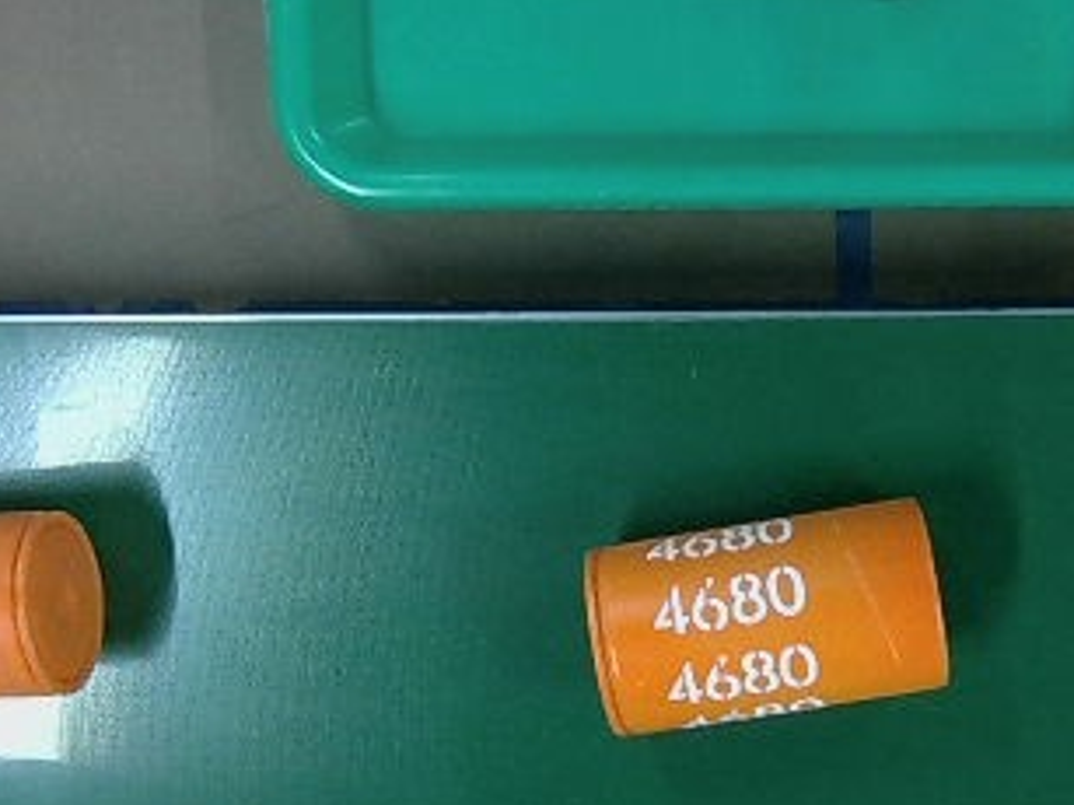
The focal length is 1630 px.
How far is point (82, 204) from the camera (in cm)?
46.9
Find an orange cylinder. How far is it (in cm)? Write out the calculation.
Pixel: (788, 610)
Endpoints: (592, 647), (937, 590)
Size in pixels = sqrt((937 - 592)**2 + (647 - 590)**2) = 350 px
Physical size ~ 8.2 cm
Depth = focal length * physical size / size in pixels = 1630 * 8.2 / 350 = 38.2 cm
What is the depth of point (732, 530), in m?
0.390
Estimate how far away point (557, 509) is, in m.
0.410
